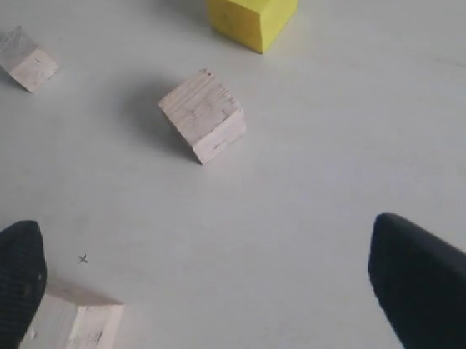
Which horizontal direction should the medium-small pale cube located at 74,317 be moved so that it is in the centre of the image, not off to one side? Answer: right
On the image's horizontal axis, does the tiny cube located at 200,107 fall left or right of the medium-small pale cube located at 74,317? Answer: right
As seen in the frame, should the tiny cube located at 200,107 be carried up or down to reach the medium-small pale cube located at 74,317? Answer: down
